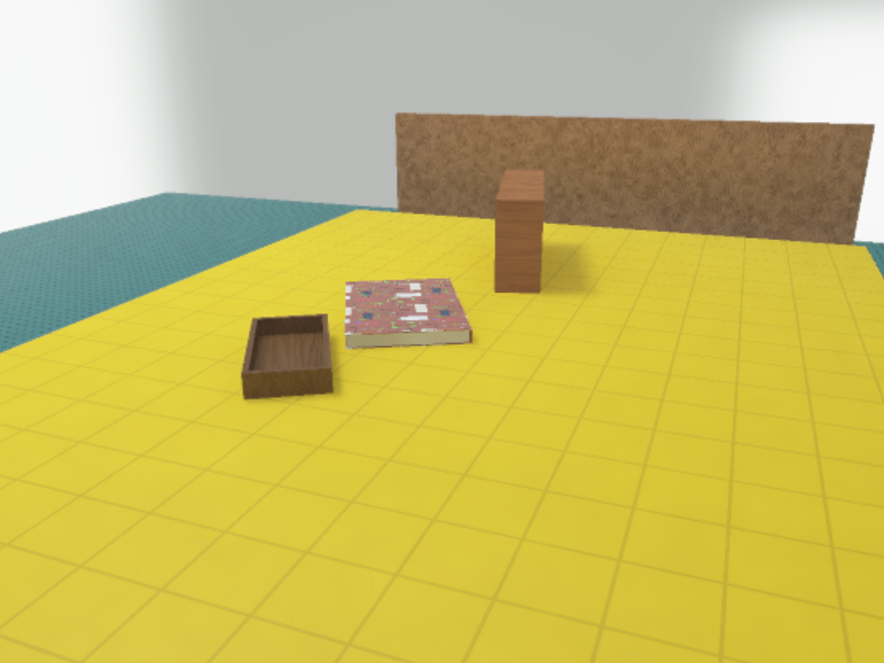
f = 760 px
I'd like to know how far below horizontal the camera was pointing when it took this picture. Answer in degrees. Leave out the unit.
20
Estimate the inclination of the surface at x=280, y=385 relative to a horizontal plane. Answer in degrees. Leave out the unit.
90
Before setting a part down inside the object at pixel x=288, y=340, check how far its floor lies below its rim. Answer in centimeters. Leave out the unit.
1.9
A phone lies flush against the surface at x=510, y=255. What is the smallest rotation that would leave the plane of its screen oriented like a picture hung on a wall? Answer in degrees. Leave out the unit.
0
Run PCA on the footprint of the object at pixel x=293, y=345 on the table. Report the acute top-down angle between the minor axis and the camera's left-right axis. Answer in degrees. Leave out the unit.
9
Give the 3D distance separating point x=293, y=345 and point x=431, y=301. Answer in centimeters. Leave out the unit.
17.7
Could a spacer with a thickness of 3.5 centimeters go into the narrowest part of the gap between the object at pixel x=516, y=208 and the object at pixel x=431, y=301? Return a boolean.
True
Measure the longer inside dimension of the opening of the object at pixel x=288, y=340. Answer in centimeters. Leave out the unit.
13.9
